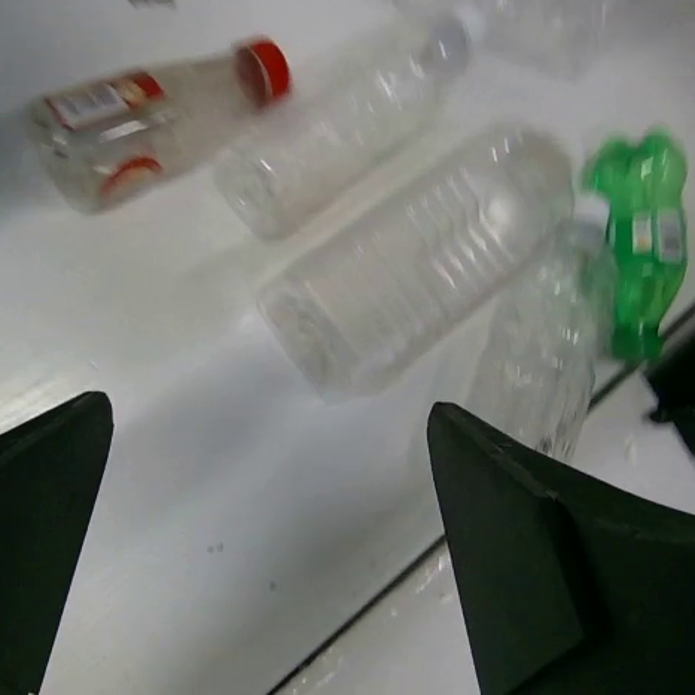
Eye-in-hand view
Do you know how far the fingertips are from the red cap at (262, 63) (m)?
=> 0.264
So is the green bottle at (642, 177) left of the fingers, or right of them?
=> right
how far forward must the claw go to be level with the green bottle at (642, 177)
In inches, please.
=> 10.4
